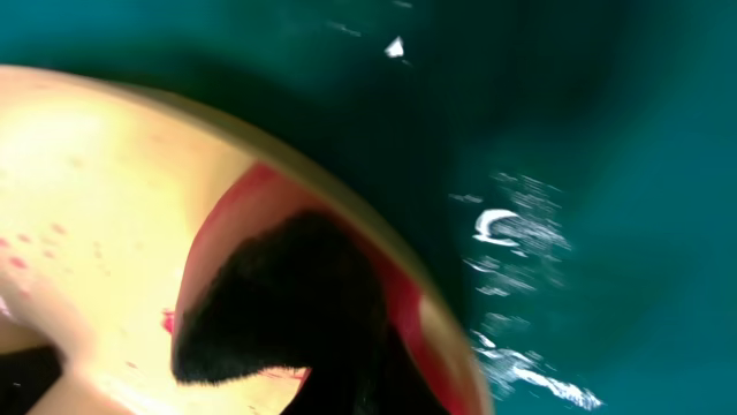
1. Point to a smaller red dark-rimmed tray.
Not in the image.
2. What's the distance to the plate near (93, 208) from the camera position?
10.9 cm.
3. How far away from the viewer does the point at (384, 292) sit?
9.3 cm.
